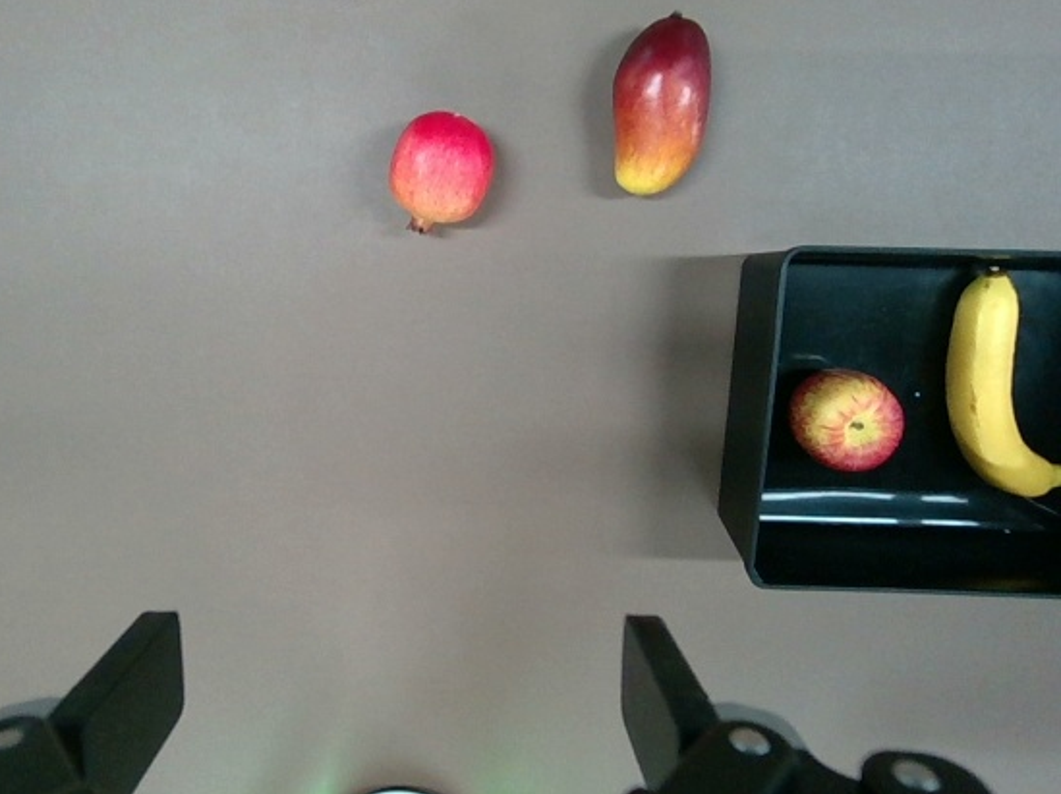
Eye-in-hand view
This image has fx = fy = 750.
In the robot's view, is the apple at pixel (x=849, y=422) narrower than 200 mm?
yes
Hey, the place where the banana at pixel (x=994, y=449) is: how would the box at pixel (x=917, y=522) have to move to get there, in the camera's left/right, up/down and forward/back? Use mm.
right: 25, up: 68, back: 55
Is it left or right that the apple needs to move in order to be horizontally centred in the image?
left
